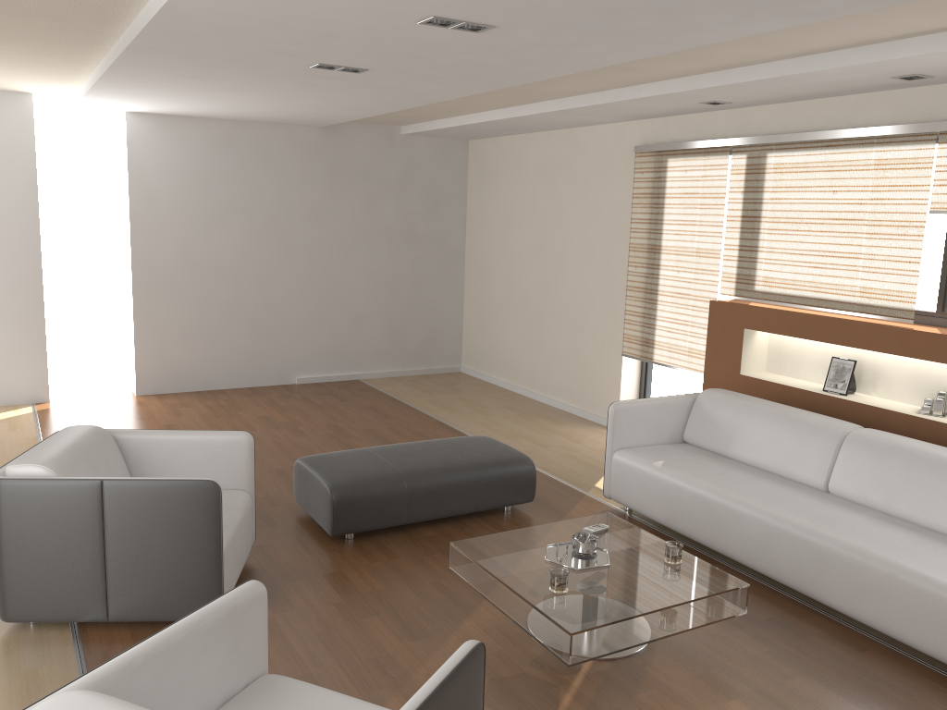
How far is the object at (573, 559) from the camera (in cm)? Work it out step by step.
Edge pixels: (545, 550), (609, 564)
True span ≈ 28.2 cm
Span in the image = sqrt((609 - 545)^2 + (564 - 550)^2) = 66 px
Focal length ≈ 820 px
Depth = focal length * true span / span in the image = 820 * 28.2 / 66 = 350.4 cm
